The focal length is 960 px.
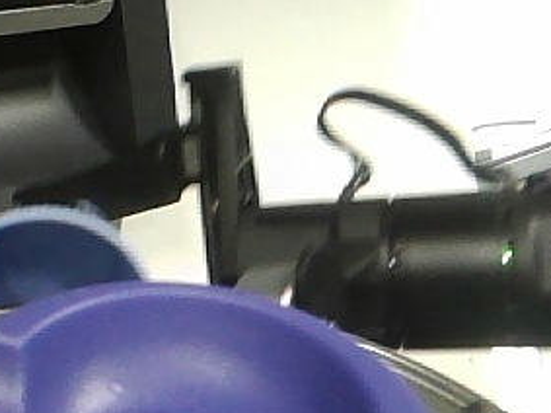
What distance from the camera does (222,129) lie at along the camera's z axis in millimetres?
339

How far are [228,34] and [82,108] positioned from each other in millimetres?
156

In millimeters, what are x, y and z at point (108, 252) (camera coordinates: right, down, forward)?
(-62, 17, 354)

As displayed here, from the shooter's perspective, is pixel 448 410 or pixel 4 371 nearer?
pixel 4 371

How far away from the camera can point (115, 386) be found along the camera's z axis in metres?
0.119

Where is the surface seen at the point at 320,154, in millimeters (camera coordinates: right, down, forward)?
(35, -42, 782)

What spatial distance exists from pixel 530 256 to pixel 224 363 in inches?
8.22

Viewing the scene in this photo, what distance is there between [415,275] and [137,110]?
0.293 m

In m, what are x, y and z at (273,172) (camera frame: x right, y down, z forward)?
(-0.002, -0.026, 0.747)

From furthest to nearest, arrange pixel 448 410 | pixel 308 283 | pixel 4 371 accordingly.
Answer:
pixel 308 283 → pixel 448 410 → pixel 4 371

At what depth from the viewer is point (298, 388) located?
0.119m

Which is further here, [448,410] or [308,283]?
[308,283]

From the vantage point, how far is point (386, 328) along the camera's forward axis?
1.053 ft

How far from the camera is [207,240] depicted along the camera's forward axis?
1.102 feet

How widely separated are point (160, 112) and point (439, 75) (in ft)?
1.212

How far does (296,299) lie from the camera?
0.322m

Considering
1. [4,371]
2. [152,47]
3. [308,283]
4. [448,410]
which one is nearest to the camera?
[4,371]

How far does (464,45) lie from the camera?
90.1cm

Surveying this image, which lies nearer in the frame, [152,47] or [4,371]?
[4,371]

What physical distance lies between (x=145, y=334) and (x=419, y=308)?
8.19 inches

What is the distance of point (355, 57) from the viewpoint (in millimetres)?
802

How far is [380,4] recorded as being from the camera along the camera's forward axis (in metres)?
0.818

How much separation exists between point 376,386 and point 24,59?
19.77 inches
